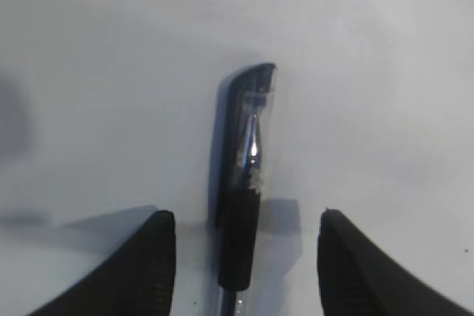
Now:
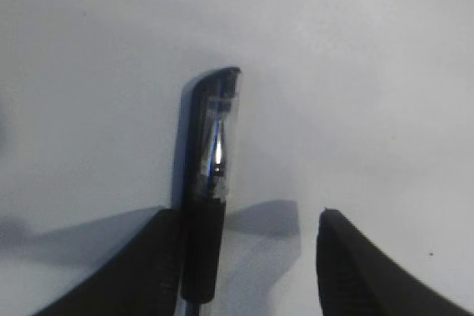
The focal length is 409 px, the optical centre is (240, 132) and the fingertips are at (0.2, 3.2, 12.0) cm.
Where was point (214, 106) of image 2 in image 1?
[250, 101]
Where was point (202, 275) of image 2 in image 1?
[238, 263]
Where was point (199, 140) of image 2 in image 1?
[235, 134]
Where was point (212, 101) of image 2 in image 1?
[247, 96]
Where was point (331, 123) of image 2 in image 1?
[358, 122]
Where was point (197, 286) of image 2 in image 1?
[233, 274]
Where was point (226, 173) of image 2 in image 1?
[261, 165]
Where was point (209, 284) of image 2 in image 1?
[245, 272]
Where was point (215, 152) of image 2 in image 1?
[250, 145]
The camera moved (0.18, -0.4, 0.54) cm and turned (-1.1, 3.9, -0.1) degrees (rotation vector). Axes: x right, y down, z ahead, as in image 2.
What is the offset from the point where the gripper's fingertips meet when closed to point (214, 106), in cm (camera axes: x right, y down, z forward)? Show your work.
Same point in image 1: (250, 101)
Lens distortion: small
With the camera's turn undone = (250, 101) rotated by (1.1, -3.9, 0.1) degrees = (222, 93)
Disparity in y = 93 − 106 = -13 px
Pixels from centre = 93 − 132 = -39 px
Depth = (focal length × move down − pixels from centre × move ahead) ÷ disparity = (409 × (-0.4) − (-39) × 0.54) ÷ (-13) = (-163.6 − (-21.06)) ÷ (-13) = -142.54 ÷ (-13) = 11.0 cm
Right of the camera = (x − centre x) × depth ÷ focal length = (214 − 240) × 11.0 ÷ 409 = -0.7 cm
Down from the camera = (y − centre y) × depth ÷ focal length = (106 − 132) × 11.0 ÷ 409 = -0.7 cm
From the fingertips = (right, down, depth) − fingertips = (-0.7, -0.7, 11.0) − (0.2, 3.2, 12.0) = (-0.9, -3.9, -1.0) cm
Between the fingers? no
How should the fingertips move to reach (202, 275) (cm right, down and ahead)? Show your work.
Same point in image 1: (238, 263)
Lens distortion: small
With the camera's turn undone = (238, 263) rotated by (1.1, -3.9, 0.1) degrees = (210, 255)
Disparity in y = 255 − 275 = -20 px
Pixels from centre = 255 − 132 = 123 px
Depth = (focal length × move down − pixels from centre × move ahead) ÷ disparity = (409 × (-0.4) − 123 × 0.54) ÷ (-20) = (-163.6 − 66.42) ÷ (-20) = -230.02 ÷ (-20) = 11.5 cm
Right of the camera = (x − centre x) × depth ÷ focal length = (202 − 240) × 11.5 ÷ 409 = -1.1 cm
Down from the camera = (y − centre y) × depth ÷ focal length = (275 − 132) × 11.5 ÷ 409 = 4.0 cm
From the fingertips = (right, down, depth) − fingertips = (-1.1, 4.0, 11.5) − (0.2, 3.2, 12.0) = (-1.3, 0.8, -0.5) cm
Between the fingers? yes
